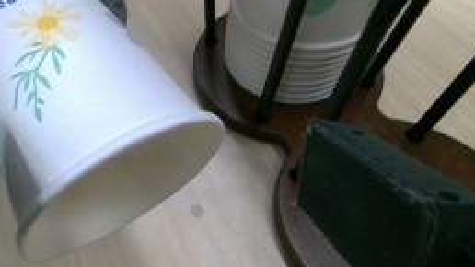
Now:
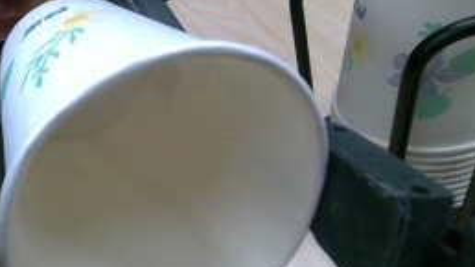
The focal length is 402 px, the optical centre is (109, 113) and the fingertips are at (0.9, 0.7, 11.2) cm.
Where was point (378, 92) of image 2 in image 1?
out of view
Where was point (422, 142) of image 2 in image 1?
[306, 39]
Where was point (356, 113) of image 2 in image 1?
[252, 9]
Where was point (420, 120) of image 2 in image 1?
[308, 17]
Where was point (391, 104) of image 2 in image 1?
[285, 0]
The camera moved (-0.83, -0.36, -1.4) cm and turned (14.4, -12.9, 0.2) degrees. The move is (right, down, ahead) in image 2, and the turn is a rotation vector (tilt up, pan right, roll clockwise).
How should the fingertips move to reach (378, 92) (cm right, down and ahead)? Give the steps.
In image 1: out of view, so can't triangulate
Depth by eye: about 17.7 cm
Right of the camera: about 12.0 cm
Down from the camera: about -0.9 cm
Offset = (right, down, depth) - fingertips = (12.0, -0.9, 17.7) - (0.9, 0.7, 11.2) = (11.1, -1.6, 6.5) cm
Between the fingers? no
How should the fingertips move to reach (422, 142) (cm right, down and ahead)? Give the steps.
In image 1: (306, 39)
Lens distortion: small
Corrected for the turn = (306, 39) rotated by (-14.4, 12.9, -0.2) degrees = (430, 137)
Parallax in x = 430 - 422 = 8 px, too small to triangulate
Depth by eye: about 17.6 cm
Right of the camera: about 13.9 cm
Down from the camera: about 1.3 cm
Offset = (right, down, depth) - fingertips = (13.9, 1.3, 17.6) - (0.9, 0.7, 11.2) = (13.0, 0.6, 6.4) cm
Between the fingers? no
